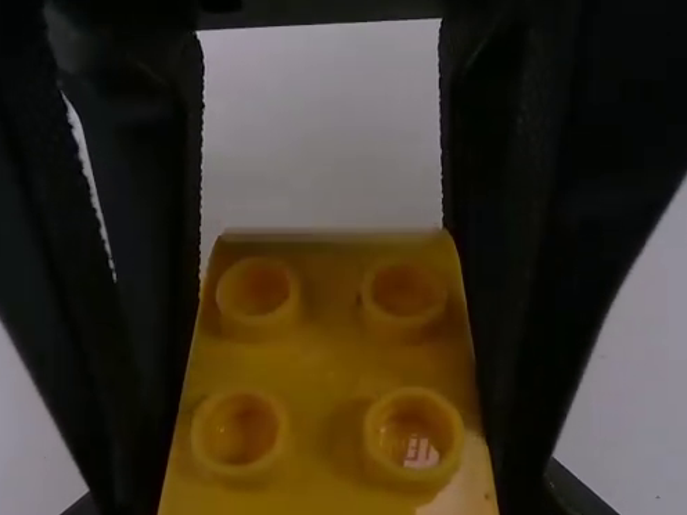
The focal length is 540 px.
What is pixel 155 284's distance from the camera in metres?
0.076

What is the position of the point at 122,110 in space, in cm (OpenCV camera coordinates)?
(-3.4, -2.3, 8.3)

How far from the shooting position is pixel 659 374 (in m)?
0.121

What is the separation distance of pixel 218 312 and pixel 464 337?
0.031m

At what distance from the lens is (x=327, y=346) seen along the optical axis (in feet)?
0.212

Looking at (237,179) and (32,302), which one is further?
(237,179)

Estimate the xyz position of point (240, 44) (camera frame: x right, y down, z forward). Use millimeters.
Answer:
(-40, -83, 213)

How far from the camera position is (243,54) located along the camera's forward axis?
0.683ft

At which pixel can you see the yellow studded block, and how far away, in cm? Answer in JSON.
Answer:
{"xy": [326, 420], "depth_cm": 5.9}

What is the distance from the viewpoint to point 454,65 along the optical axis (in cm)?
8.3

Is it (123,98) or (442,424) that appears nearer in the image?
(442,424)

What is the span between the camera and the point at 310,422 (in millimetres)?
59

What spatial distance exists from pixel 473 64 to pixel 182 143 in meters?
0.045

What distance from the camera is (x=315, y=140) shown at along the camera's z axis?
175 mm

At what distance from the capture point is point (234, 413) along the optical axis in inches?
2.31

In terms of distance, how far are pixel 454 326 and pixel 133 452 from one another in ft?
0.135

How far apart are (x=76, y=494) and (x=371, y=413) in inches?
3.19

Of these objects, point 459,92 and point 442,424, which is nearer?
point 442,424
